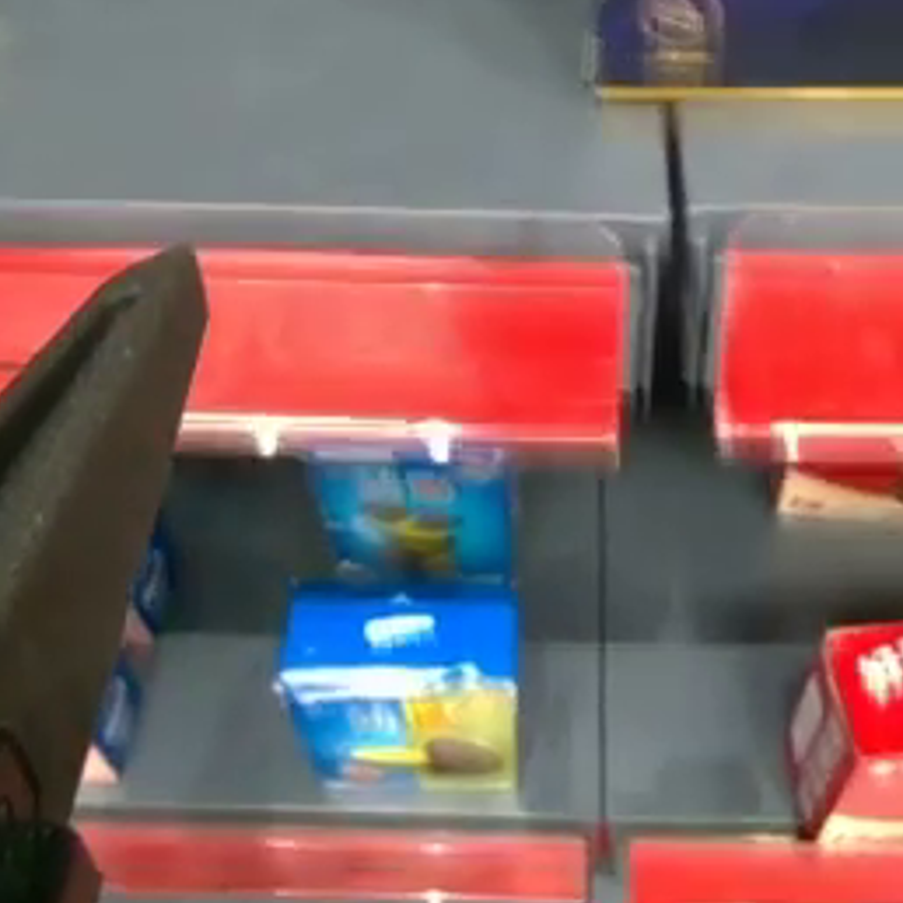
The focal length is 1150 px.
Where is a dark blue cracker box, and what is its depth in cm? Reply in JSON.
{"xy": [400, 659], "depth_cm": 46.7}
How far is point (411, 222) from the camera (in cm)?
23.3
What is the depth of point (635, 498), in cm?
63.5
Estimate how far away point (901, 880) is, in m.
0.529
